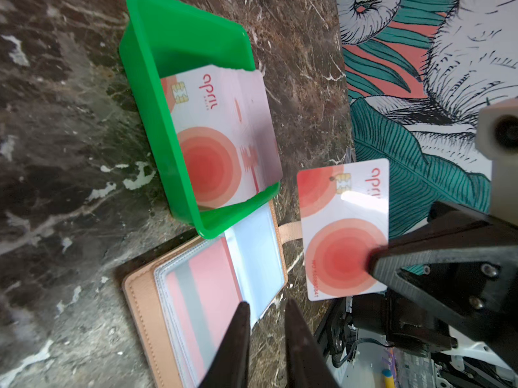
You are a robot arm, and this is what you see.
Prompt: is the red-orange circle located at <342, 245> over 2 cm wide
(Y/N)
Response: Y

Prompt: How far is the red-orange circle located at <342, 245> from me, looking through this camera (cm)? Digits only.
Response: 13.0

